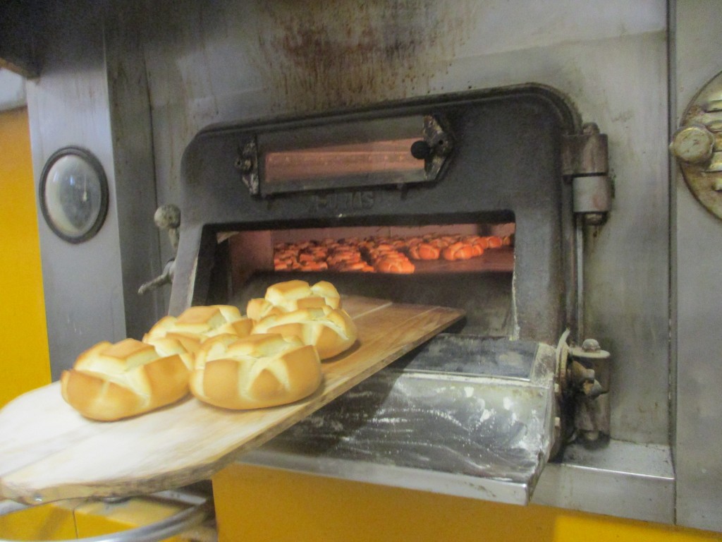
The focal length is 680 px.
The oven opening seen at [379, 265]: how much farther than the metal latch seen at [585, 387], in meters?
0.296
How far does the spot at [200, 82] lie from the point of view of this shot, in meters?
1.190
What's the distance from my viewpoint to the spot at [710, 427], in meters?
0.800
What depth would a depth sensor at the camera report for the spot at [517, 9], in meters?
0.954
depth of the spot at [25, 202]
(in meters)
1.565
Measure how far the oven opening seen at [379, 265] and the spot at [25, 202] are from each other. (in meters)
0.920
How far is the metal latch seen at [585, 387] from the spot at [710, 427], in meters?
0.144
